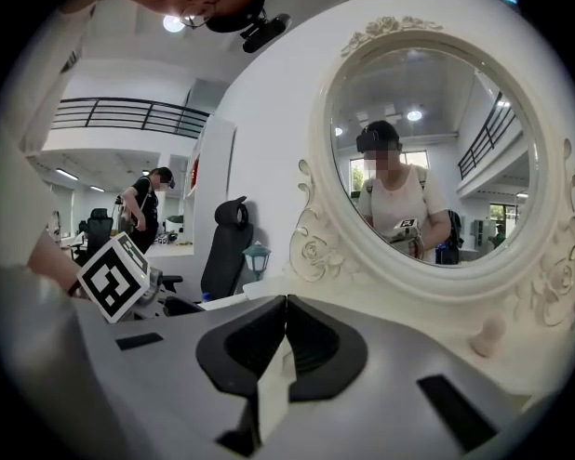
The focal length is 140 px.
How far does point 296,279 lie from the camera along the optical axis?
1.178ft

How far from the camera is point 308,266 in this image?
0.33 meters

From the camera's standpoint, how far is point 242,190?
2.819ft

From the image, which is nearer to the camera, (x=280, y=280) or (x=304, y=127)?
(x=280, y=280)

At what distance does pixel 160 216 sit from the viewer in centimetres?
235.1

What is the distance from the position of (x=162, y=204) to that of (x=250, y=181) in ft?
9.50

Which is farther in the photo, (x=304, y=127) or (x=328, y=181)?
(x=304, y=127)

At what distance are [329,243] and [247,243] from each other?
15.28 inches

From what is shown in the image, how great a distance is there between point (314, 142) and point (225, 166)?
998mm

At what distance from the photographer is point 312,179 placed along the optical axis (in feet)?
1.06

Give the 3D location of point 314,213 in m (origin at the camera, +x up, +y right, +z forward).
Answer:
(0.038, 0.062, 0.314)

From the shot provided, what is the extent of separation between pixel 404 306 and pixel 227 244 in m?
0.73

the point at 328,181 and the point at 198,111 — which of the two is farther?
the point at 198,111

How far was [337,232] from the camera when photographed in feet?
0.92

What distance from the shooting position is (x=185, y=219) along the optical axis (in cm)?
151.5

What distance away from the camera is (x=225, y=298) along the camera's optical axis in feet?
1.33

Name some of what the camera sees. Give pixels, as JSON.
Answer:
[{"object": "oval mirror", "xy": [423, 150]}]

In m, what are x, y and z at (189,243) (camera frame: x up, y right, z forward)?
(-0.141, -0.967, 1.225)
